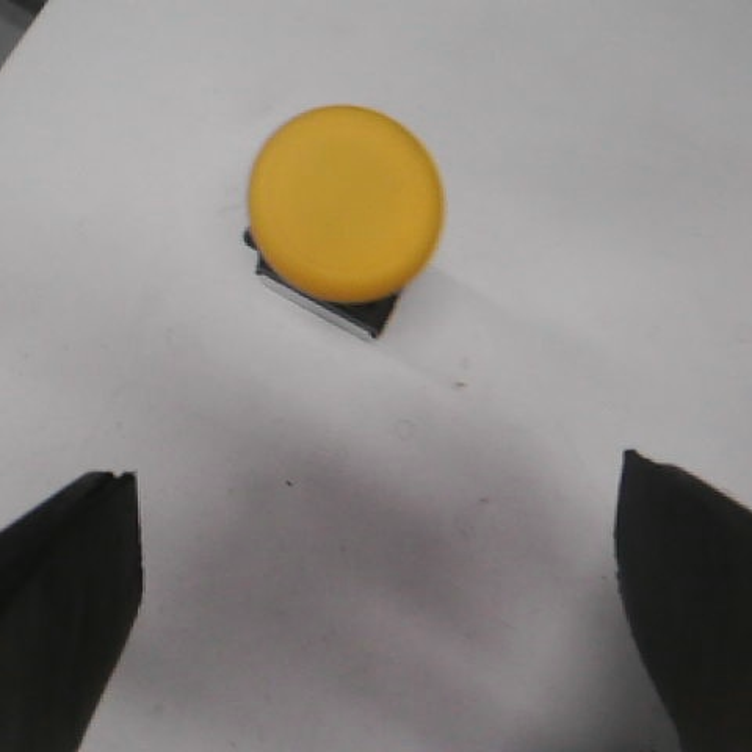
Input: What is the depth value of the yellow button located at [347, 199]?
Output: 15.0 cm
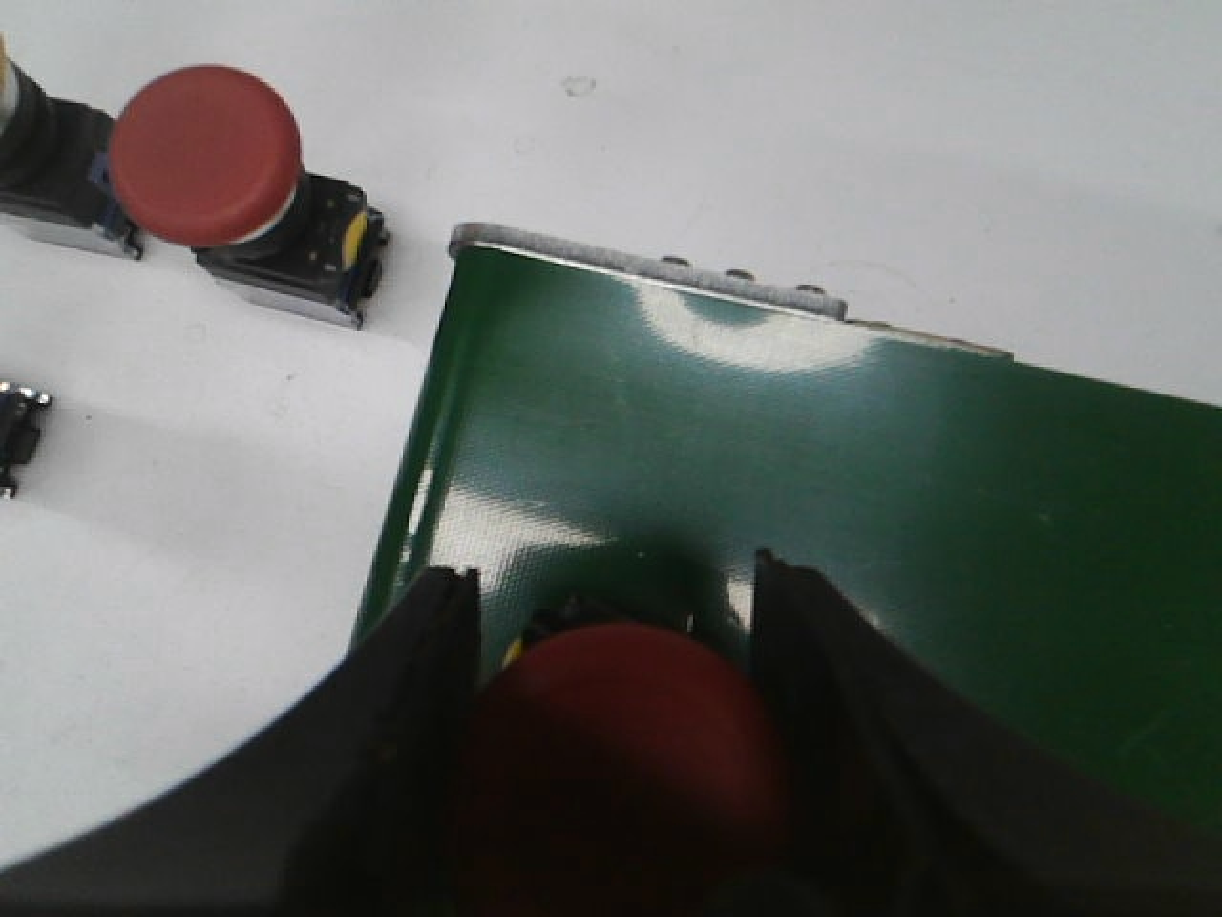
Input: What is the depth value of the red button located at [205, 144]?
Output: 18.7 cm
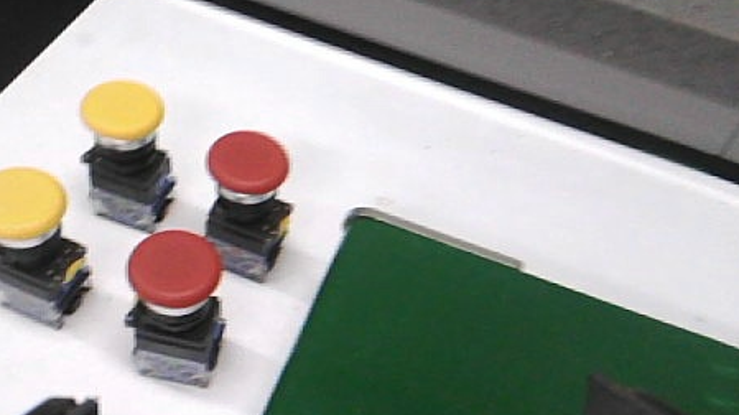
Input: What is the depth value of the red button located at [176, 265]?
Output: 33.0 cm
